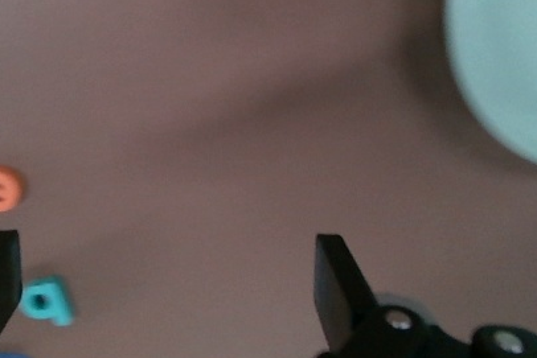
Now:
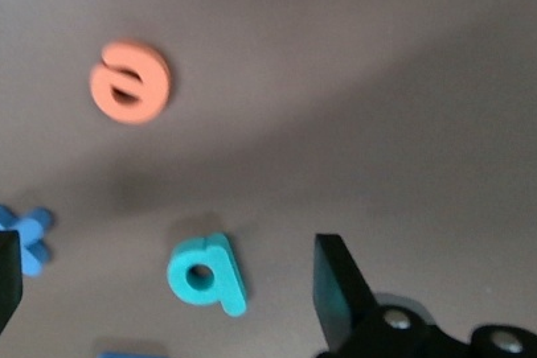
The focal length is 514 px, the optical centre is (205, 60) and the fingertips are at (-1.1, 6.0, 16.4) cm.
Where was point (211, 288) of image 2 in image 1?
[47, 309]
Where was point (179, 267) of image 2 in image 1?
[27, 296]
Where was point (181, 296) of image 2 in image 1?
[28, 314]
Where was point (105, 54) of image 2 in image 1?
out of view
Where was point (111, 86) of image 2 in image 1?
out of view
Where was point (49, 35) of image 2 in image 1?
out of view
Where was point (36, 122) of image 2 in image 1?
out of view
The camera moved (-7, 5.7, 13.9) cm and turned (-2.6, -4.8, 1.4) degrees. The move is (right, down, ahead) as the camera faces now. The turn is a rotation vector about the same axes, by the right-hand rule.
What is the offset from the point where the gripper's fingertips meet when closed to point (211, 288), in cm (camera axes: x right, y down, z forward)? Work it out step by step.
Match in image 1: (47, 309)
Lens distortion: small
Without the rotation = (47, 309) rotated by (2.6, 4.8, -1.4) degrees = (101, 279)
Parallax in x = 101 − 211 = -110 px
Pixels from centre = 101 − 205 = -104 px
Depth = (focal length × move right − pixels from centre × move ahead) / parallax = (514 × (-7) − (-104) × 13.9) / (-110) = (-3598 − (-1445.6)) / (-110) = -2152.4 / (-110) = 19.6 cm
Right of the camera = (x − centre x) × depth / focal length = (211 − 205) × 19.6 / 514 = 0.2 cm
Down from the camera = (y − centre y) × depth / focal length = (288 − 60) × 19.6 / 514 = 8.7 cm
Offset = (right, down, depth) − fingertips = (0.2, 8.7, 19.6) − (-1.1, 6.0, 16.4) = (1.3, 2.7, 3.2) cm
Between the fingers? no
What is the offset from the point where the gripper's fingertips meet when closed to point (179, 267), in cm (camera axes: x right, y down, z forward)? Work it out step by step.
Match in image 1: (27, 296)
Lens distortion: small
Without the rotation = (27, 296) rotated by (2.6, 4.8, -1.4) degrees = (82, 267)
Parallax in x = 82 − 179 = -97 px
Pixels from centre = 82 − 205 = -123 px
Depth = (focal length × move right − pixels from centre × move ahead) / parallax = (514 × (-7) − (-123) × 13.9) / (-97) = (-3598 − (-1709.7)) / (-97) = -1888.3 / (-97) = 19.5 cm
Right of the camera = (x − centre x) × depth / focal length = (179 − 205) × 19.5 / 514 = -1.0 cm
Down from the camera = (y − centre y) × depth / focal length = (267 − 60) × 19.5 / 514 = 7.9 cm
Offset = (right, down, depth) − fingertips = (-1.0, 7.9, 19.5) − (-1.1, 6.0, 16.4) = (0.1, 1.9, 3.1) cm
Between the fingers? no
